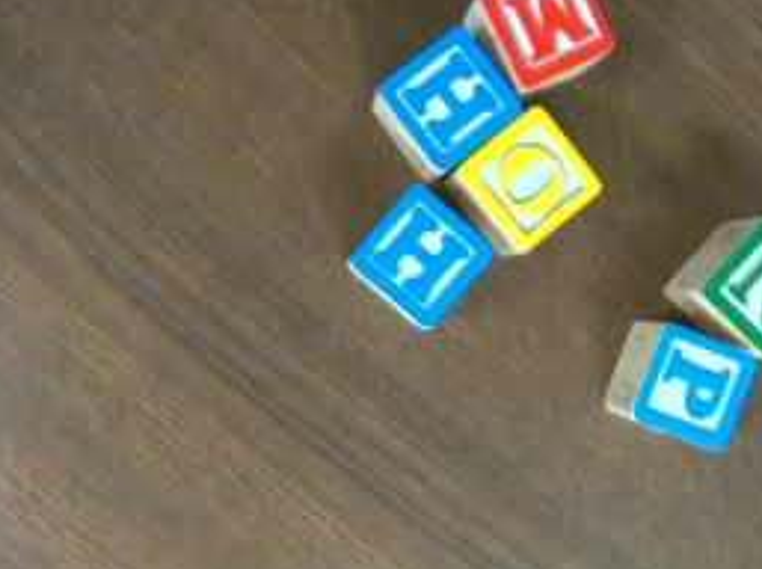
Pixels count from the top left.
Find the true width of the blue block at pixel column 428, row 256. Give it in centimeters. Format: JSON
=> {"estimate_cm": 3.1}
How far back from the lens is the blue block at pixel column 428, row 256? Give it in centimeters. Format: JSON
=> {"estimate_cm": 27.1}
